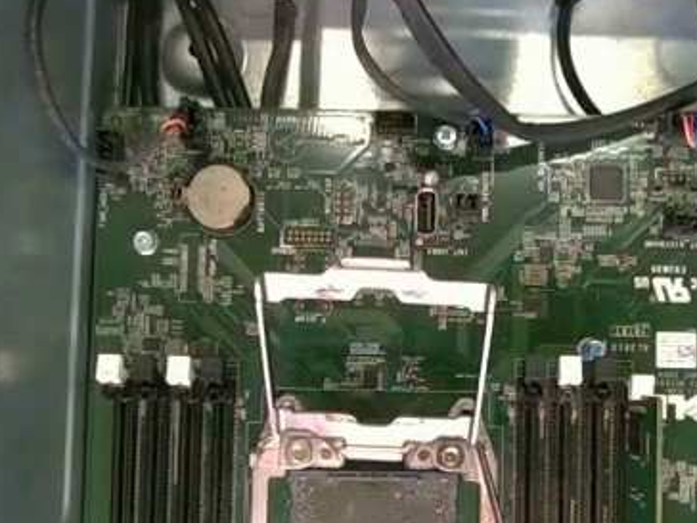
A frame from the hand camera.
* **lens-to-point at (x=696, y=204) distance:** 9.3 in.
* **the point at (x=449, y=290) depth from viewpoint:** 9.3 in.
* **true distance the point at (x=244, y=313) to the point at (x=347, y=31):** 4.1 in.
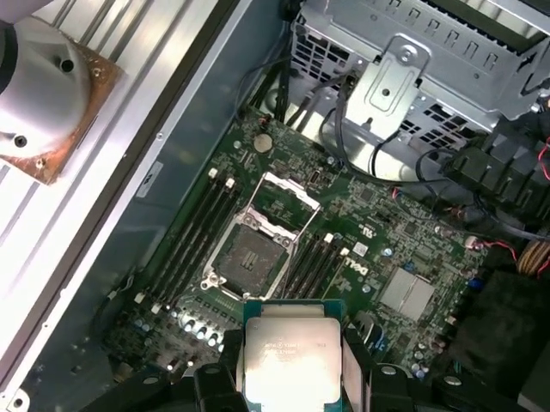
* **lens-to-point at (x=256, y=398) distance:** 5.9 in.
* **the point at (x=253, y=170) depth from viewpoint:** 14.3 in.
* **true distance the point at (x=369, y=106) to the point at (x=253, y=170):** 5.4 in.
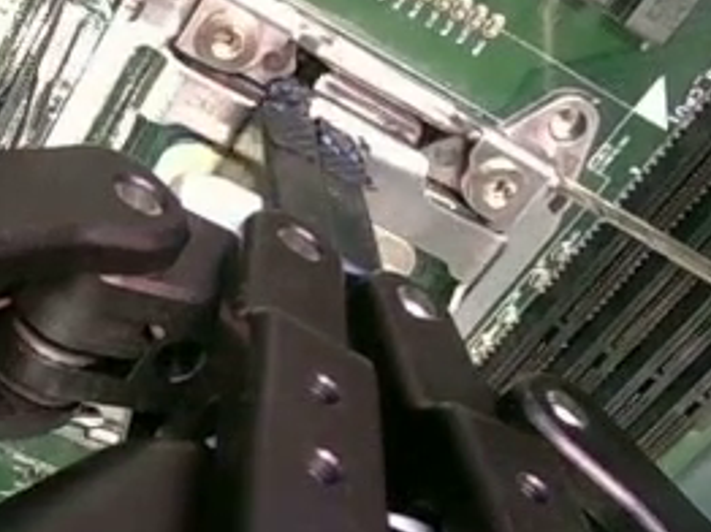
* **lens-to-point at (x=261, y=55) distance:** 5.9 in.
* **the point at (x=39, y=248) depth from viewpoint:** 3.8 in.
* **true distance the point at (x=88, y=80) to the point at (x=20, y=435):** 2.5 in.
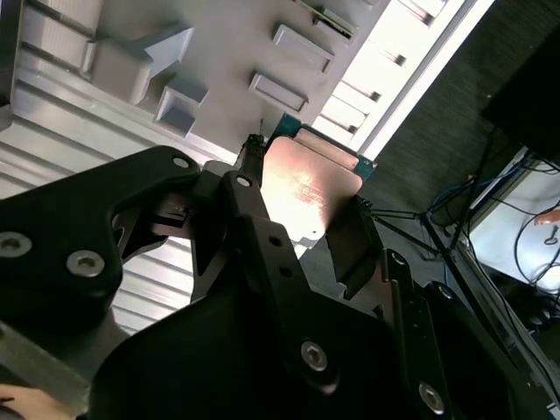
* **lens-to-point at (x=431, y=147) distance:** 50.5 in.
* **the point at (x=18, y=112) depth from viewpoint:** 14.1 in.
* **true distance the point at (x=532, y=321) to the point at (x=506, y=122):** 45.6 in.
